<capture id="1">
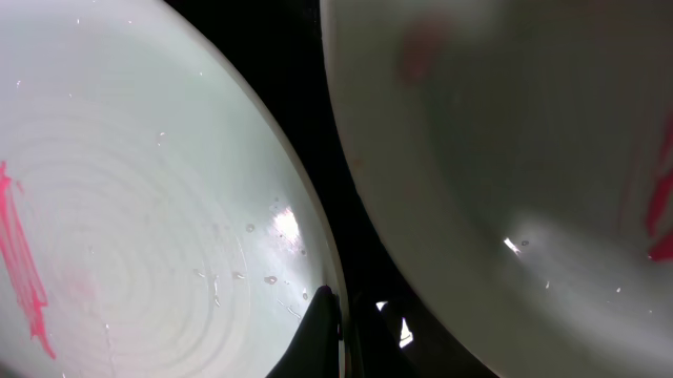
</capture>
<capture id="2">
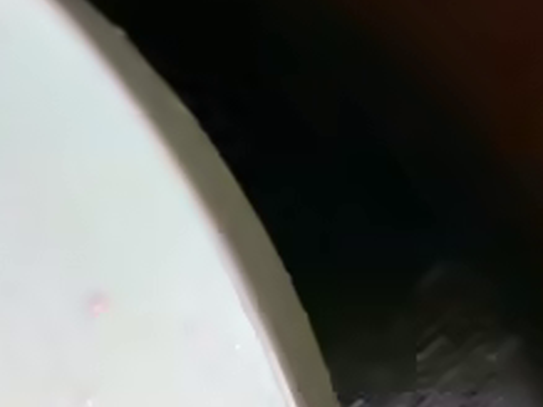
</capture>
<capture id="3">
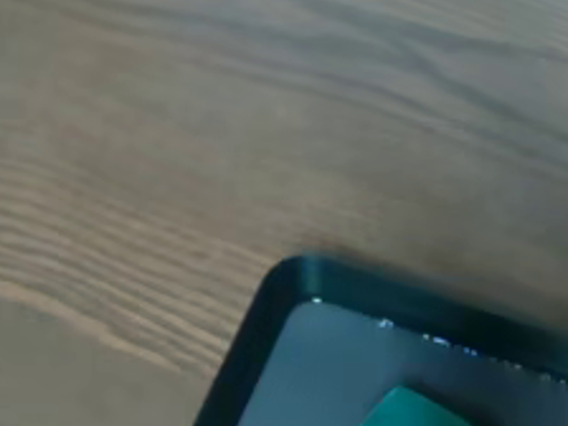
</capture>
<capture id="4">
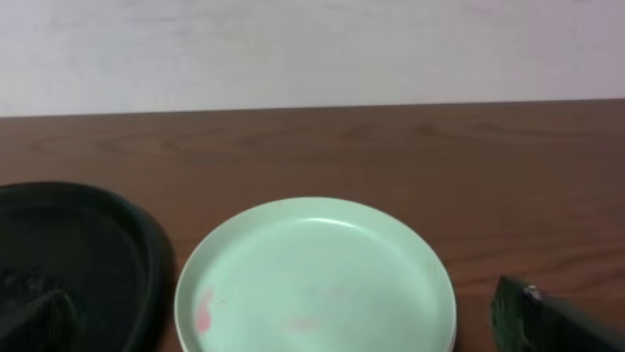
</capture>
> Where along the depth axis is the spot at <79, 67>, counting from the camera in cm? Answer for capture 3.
57.0
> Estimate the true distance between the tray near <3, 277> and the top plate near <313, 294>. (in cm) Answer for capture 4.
26.4
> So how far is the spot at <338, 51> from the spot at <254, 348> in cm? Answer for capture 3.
21.6
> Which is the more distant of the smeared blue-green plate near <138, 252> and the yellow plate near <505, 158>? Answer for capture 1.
smeared blue-green plate
